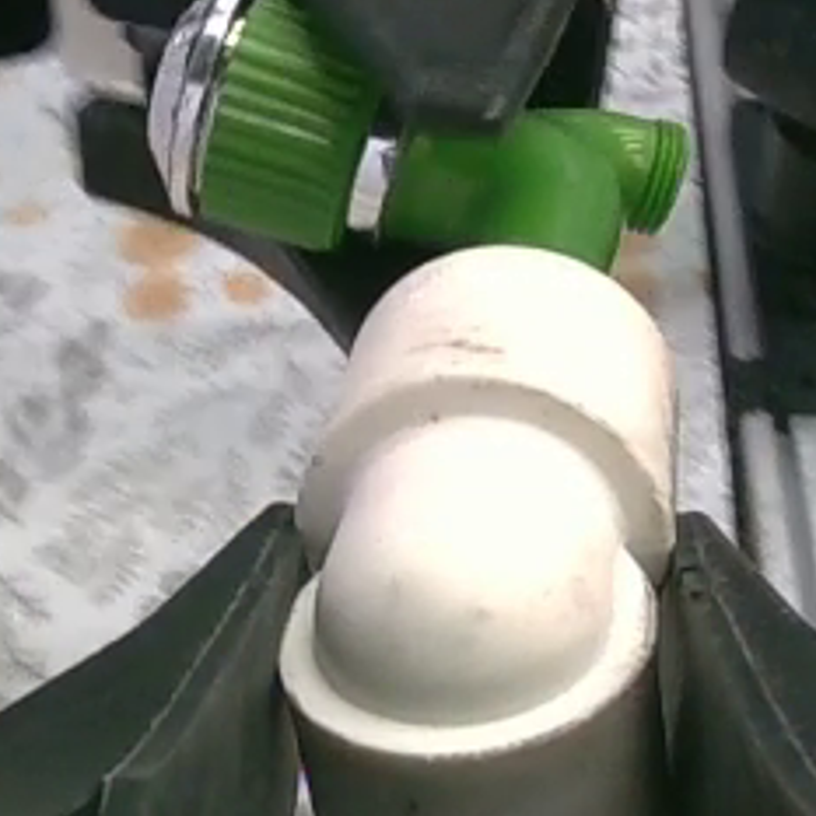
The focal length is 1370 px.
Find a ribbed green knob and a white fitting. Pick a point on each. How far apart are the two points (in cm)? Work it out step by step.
Ribbed green knob: pixel (292, 103), depth ~ 19.0 cm
White fitting: pixel (488, 485), depth ~ 11.5 cm
Difference in the image plane ~ 5.5 cm
Depth difference = 19.0 - 11.5 = 7.5 cm
Total distance = sqrt(difference in the image plane**2 + depth difference**2) = sqrt(5.5**2 + 7.5**2) = 9.3 cm
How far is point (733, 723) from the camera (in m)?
0.089
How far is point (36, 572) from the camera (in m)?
0.482
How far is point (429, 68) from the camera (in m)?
0.165
